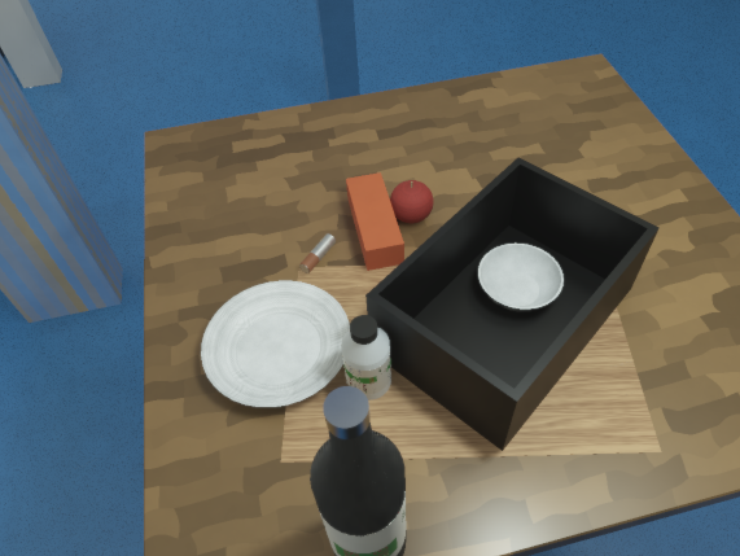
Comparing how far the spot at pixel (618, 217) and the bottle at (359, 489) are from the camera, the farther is the spot at pixel (618, 217).
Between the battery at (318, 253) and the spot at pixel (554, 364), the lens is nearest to the spot at pixel (554, 364).
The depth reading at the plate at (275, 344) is seventy-nine centimetres.
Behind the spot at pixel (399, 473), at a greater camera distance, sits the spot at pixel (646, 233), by twenty-four centimetres.
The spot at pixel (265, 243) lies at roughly ninety centimetres from the camera.
